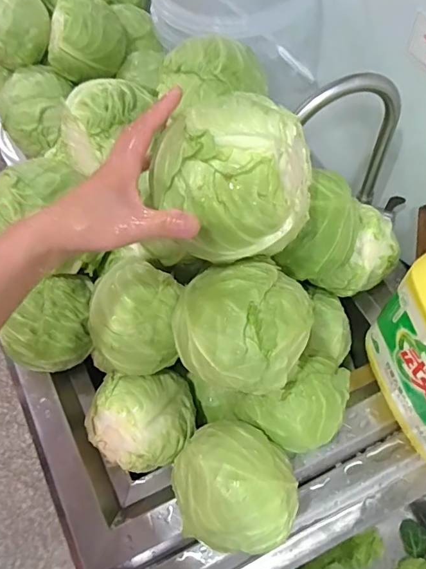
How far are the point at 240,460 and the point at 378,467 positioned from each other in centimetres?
22.7

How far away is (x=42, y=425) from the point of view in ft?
1.947

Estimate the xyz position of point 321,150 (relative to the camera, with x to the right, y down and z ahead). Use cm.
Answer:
(17.8, -21.4, 80.5)

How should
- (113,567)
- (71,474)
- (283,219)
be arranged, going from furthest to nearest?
1. (71,474)
2. (113,567)
3. (283,219)

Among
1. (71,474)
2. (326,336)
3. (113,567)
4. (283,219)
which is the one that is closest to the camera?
(283,219)

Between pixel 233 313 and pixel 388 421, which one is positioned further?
pixel 388 421

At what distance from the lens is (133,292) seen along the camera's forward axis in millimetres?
496

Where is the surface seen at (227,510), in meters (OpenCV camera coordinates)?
(0.015, 0.215, 0.417)

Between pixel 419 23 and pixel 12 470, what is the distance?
1.402 meters

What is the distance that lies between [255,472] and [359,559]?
42.0 cm

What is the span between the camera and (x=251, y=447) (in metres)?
0.447

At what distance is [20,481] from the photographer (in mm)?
1299

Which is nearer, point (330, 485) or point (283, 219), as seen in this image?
point (283, 219)

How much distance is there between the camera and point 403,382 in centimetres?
52.7

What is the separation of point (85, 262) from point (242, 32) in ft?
1.240

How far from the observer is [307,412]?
0.483 metres

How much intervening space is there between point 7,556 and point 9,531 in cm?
6.6

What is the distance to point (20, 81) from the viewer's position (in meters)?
0.848

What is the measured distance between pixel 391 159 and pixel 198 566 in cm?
59.5

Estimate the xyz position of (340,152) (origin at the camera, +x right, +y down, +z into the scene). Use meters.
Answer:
(0.204, -0.204, 0.782)

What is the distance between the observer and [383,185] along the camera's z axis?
72.1 centimetres

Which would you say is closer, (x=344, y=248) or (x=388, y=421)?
(x=344, y=248)

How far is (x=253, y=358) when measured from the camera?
16.41 inches
